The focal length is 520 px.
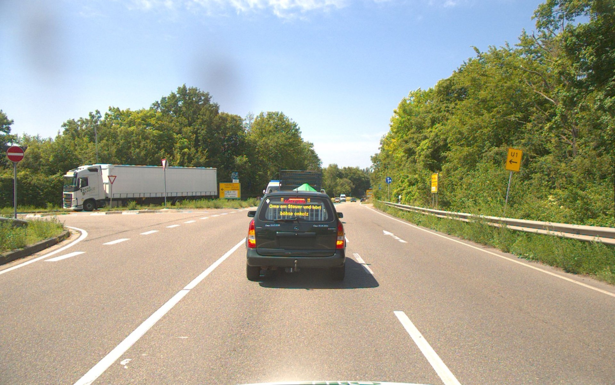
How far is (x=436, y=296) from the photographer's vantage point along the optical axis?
293 inches

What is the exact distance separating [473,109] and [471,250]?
61.8ft

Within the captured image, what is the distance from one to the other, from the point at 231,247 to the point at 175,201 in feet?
135

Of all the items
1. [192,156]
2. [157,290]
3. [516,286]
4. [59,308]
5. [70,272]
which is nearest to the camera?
[59,308]

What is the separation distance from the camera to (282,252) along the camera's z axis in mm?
7890

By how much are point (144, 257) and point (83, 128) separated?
55.2 m

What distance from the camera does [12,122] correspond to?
55.9 meters

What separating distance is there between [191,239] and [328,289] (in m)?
8.17

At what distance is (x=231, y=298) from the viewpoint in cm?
716

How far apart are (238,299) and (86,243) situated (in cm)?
815

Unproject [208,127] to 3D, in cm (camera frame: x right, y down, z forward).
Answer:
(-1394, -783, 6897)

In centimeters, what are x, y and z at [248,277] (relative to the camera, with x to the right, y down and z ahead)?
(-102, 134, 826)

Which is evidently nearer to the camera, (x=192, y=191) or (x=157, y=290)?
(x=157, y=290)

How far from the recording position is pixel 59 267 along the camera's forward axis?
9.60 metres

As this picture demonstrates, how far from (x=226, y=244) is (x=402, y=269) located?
5559 millimetres

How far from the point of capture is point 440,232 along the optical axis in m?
19.5

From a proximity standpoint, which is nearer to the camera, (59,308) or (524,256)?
(59,308)

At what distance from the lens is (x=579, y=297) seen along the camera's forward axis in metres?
7.49

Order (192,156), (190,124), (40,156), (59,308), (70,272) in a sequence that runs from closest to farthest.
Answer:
(59,308) → (70,272) → (40,156) → (192,156) → (190,124)

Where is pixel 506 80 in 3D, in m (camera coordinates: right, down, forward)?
(9.15, -4.88, 24.39)

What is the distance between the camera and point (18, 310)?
20.7 ft

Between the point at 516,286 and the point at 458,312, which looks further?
the point at 516,286

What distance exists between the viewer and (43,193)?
48.9 metres
